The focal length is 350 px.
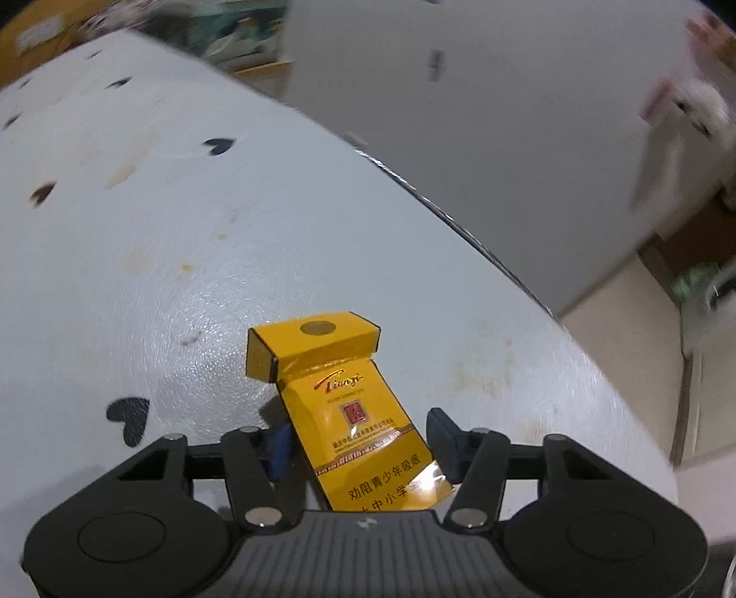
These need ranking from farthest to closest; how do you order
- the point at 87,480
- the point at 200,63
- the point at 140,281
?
the point at 200,63 > the point at 140,281 > the point at 87,480

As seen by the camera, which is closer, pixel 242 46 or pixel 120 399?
pixel 120 399

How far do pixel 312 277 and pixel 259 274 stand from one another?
0.109ft

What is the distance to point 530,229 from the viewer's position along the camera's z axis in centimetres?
74.8

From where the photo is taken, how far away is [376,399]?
141mm

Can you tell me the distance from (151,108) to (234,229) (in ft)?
0.752

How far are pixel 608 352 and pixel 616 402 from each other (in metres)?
1.445

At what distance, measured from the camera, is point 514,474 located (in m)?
0.089

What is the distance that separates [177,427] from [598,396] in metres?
0.289

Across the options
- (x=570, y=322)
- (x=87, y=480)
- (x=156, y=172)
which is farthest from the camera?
(x=570, y=322)

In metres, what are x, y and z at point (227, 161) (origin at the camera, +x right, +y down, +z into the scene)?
(-0.115, -0.117, 0.258)

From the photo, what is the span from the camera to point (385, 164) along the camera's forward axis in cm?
94.0

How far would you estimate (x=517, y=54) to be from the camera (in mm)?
526

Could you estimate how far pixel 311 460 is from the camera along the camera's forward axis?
4.62 inches

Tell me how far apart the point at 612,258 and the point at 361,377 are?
73.8cm

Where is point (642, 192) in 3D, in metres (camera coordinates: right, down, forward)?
(0.535, -0.226, 0.504)

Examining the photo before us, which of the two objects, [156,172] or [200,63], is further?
[200,63]

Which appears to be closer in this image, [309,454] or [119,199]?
[309,454]

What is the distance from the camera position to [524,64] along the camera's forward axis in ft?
1.741

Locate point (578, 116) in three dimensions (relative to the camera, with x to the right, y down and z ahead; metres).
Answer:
(0.406, -0.369, 0.520)

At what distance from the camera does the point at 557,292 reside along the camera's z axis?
0.786m

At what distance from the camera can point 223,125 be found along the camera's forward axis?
0.933 feet

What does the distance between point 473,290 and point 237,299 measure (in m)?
0.160
